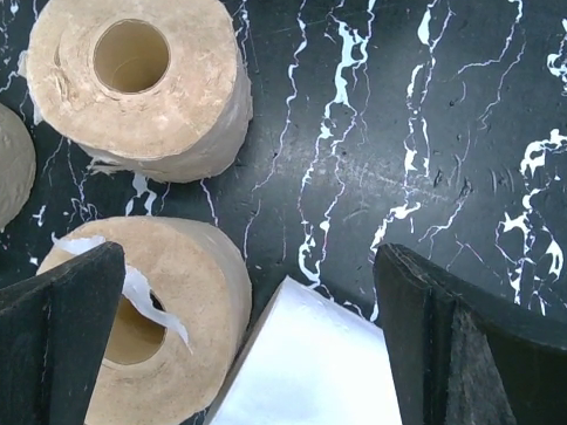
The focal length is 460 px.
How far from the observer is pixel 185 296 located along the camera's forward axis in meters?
0.232

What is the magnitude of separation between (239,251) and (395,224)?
0.115 m

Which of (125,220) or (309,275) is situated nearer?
(125,220)

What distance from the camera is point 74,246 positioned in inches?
8.70

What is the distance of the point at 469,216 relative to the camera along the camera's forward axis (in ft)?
1.111

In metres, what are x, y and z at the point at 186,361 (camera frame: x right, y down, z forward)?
(-0.048, 0.074, 0.231)

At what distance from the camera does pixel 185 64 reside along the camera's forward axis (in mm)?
237

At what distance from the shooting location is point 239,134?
305 mm

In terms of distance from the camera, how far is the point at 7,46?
345 mm

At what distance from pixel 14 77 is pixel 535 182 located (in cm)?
40.0

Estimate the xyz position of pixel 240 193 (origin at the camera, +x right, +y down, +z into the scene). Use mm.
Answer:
(-32, -14, 341)

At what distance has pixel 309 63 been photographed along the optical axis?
0.343 meters

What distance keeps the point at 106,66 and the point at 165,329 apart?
144mm

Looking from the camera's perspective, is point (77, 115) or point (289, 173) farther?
point (289, 173)

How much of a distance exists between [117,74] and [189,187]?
107 millimetres

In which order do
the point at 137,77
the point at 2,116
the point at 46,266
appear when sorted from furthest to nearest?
the point at 2,116 → the point at 137,77 → the point at 46,266

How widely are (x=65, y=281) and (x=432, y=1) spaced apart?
1.106 feet

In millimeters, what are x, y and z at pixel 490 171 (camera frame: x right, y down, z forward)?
(152, -30, 339)

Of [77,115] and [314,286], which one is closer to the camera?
[77,115]

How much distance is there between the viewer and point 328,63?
34.3 centimetres

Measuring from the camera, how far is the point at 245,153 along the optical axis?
342 millimetres

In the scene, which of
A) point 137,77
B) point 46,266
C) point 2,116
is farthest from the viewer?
point 2,116

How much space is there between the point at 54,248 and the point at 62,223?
4.67 inches
